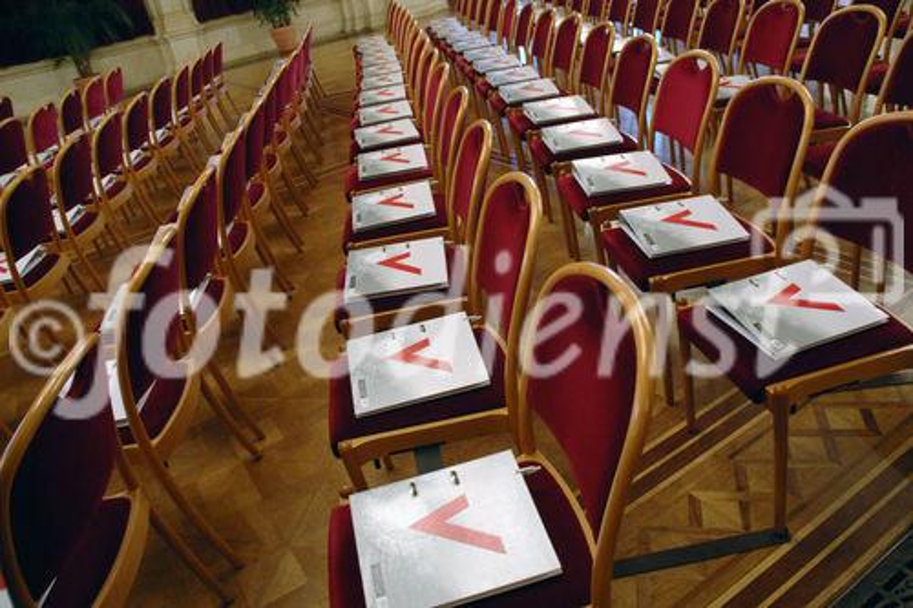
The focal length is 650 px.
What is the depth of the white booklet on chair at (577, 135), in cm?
272.7
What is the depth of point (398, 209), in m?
2.398
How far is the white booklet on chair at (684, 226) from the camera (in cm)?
187.3
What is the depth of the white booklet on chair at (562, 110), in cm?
309.6
